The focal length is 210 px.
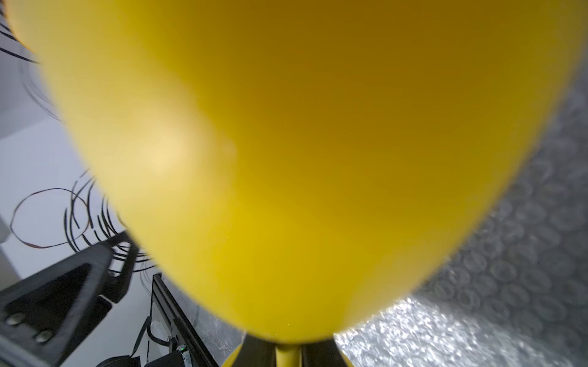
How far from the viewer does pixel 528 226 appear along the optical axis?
96 millimetres

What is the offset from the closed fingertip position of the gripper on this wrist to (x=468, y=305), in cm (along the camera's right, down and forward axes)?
(9.5, 1.1, 1.4)

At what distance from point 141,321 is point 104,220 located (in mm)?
271

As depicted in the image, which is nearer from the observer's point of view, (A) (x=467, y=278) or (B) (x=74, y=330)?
(A) (x=467, y=278)

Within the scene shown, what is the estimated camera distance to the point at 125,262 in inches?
8.90

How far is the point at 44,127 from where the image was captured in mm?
443

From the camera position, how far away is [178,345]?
37.4 centimetres

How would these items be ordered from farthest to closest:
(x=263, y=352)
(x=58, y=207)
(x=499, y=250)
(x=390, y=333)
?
(x=58, y=207) > (x=390, y=333) > (x=499, y=250) > (x=263, y=352)

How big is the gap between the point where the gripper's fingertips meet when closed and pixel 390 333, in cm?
8.7

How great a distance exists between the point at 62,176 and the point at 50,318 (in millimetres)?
473

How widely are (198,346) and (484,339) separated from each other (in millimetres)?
385

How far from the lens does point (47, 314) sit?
0.496 ft

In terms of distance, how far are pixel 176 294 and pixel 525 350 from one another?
1.665 feet

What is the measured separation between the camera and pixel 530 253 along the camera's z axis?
95mm

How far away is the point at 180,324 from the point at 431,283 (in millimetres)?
444

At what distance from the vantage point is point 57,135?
0.455m

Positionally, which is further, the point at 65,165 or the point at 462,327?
the point at 65,165

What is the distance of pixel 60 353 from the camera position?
14.6 cm

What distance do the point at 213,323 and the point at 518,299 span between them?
0.336 meters

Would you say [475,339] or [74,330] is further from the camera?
[74,330]

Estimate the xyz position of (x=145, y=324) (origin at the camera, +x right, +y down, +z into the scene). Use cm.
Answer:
(-37.5, 34.5, 53.8)

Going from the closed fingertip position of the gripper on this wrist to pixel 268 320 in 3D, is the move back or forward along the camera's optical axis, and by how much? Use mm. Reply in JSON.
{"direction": "back", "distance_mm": 30}

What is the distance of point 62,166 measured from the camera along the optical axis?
0.464 meters

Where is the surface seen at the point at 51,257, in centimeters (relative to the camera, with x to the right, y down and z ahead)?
(-52.8, 15.4, 45.6)

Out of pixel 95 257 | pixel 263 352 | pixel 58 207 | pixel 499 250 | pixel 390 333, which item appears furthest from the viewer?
pixel 58 207

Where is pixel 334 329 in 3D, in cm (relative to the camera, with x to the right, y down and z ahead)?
(1.5, 4.6, 7.0)

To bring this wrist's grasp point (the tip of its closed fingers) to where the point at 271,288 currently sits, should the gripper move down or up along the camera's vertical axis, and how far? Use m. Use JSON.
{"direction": "up", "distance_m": 0.022}
